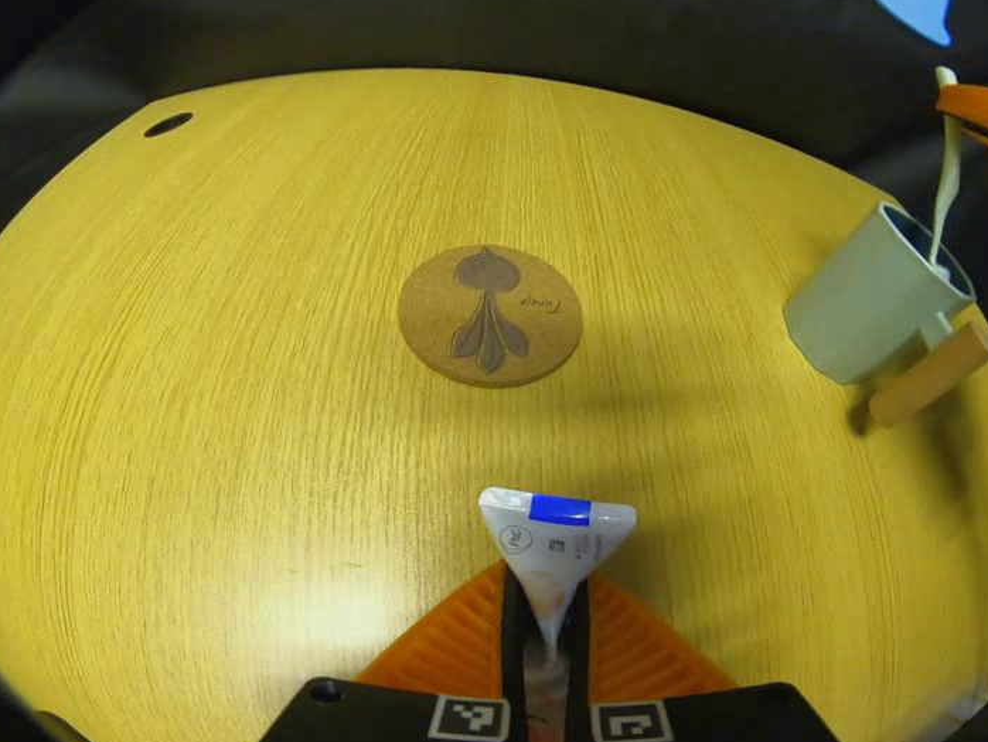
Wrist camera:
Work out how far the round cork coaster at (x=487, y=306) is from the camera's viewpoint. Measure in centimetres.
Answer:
20.1 cm
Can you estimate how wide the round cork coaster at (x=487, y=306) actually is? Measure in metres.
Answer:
0.083 m
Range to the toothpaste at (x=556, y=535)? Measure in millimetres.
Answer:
121 mm
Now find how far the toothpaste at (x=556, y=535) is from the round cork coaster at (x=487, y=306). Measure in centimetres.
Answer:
12.5 cm
